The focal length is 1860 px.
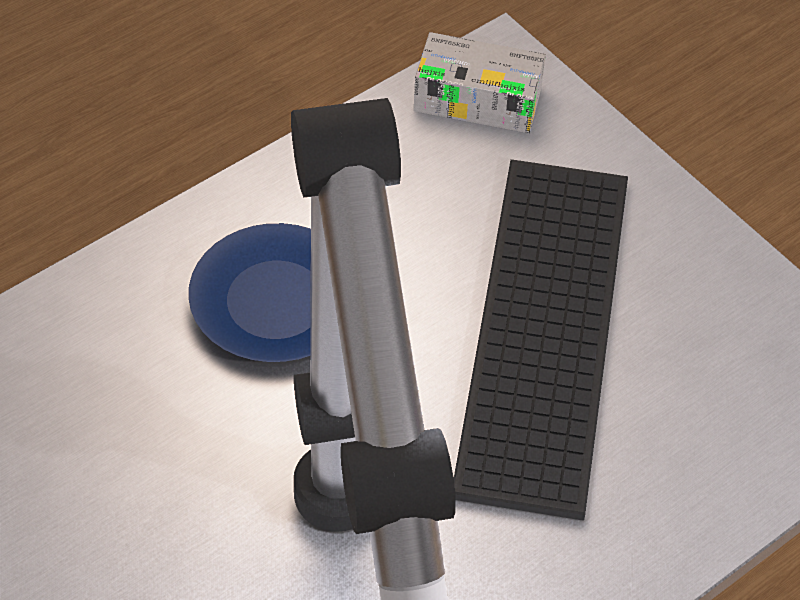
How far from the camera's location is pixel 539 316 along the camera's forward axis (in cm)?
191.5

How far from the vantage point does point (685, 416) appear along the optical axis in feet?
6.123

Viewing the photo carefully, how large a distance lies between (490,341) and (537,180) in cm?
22.4

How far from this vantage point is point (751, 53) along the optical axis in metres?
3.232

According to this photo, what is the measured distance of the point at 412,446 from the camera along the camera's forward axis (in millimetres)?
1287

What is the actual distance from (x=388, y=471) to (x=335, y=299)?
133 millimetres

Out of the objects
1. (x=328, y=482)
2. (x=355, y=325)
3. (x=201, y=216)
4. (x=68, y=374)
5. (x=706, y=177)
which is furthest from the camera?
(x=706, y=177)

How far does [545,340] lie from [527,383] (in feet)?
0.187

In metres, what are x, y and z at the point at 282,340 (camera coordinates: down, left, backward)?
(0.041, 0.120, -1.902)

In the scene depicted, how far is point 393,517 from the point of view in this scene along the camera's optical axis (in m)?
1.284

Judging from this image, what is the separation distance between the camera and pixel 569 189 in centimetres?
201.9

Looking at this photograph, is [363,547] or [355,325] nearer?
[355,325]

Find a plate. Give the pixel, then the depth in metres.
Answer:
(256, 292), 1.940 metres

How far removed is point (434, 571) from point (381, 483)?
7.8 centimetres

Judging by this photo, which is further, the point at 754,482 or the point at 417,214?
the point at 417,214

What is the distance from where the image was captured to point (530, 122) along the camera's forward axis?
2.074 metres

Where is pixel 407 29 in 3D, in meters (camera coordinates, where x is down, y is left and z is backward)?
(-0.471, -0.013, -3.244)

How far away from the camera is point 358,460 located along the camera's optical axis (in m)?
1.279

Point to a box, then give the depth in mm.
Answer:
(478, 82), 2056 mm
